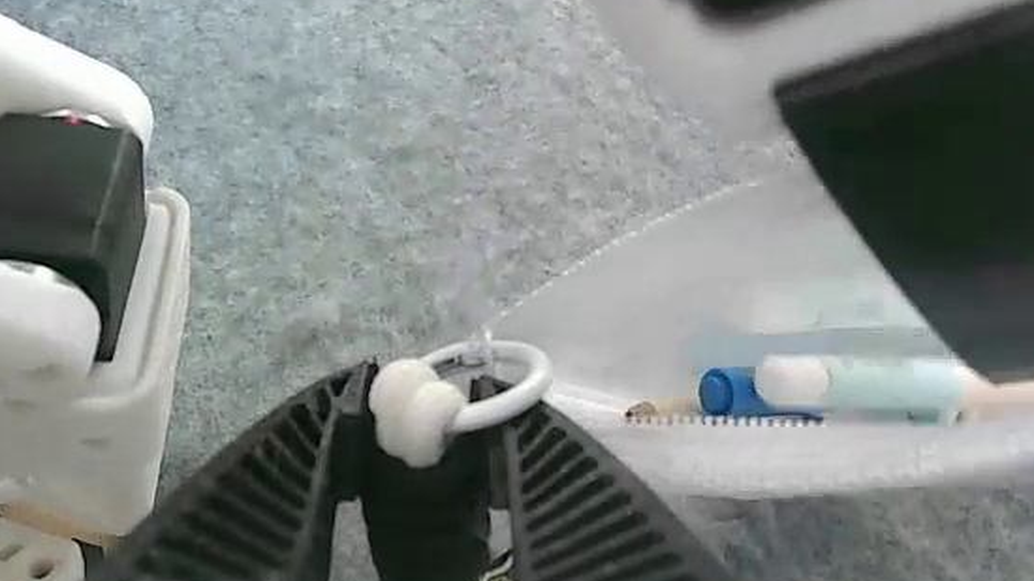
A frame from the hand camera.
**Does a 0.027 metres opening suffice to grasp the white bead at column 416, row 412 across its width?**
Yes.

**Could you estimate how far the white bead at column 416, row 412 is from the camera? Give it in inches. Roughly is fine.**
About 4 inches.

